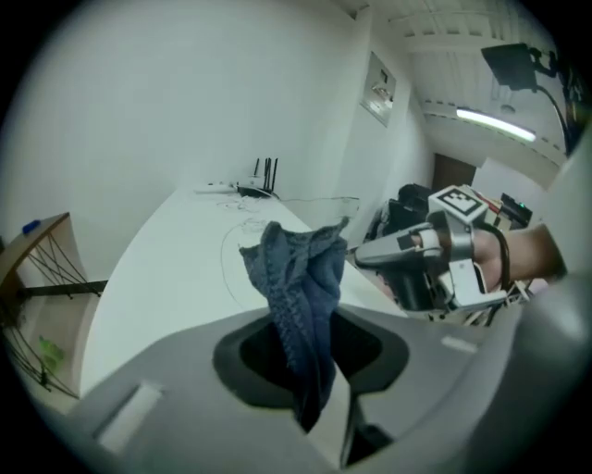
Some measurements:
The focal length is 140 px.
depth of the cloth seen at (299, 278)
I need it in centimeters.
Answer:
Maybe 8 centimeters.
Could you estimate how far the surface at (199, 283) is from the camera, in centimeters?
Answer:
Approximately 22 centimeters.
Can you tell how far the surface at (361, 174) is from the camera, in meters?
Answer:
1.07 meters, roughly.
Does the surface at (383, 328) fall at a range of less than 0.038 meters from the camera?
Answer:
No.
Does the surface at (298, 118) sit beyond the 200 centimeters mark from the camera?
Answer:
No.
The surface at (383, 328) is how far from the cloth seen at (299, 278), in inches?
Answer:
That's roughly 2 inches.
